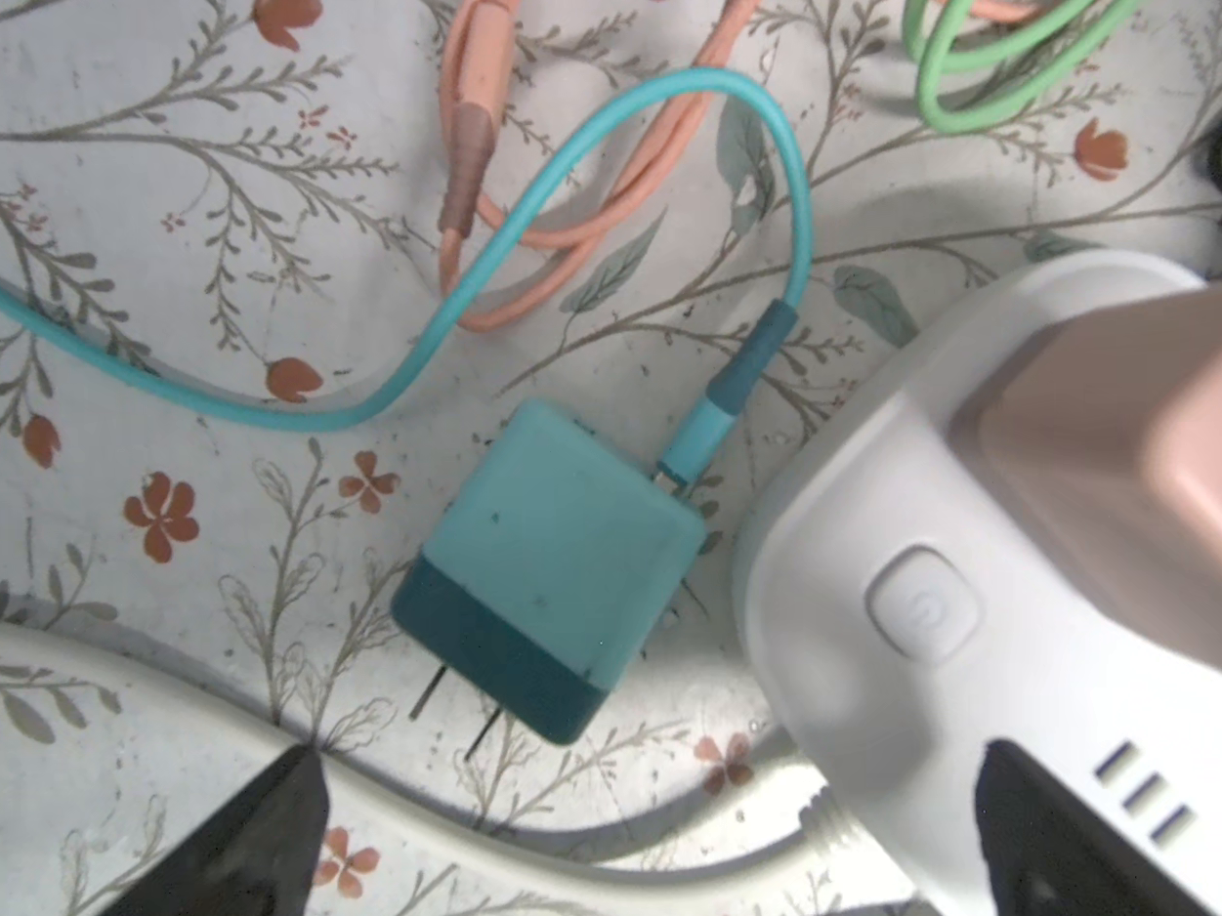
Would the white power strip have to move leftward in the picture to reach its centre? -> yes
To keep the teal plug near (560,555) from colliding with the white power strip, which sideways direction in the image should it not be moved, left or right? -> right
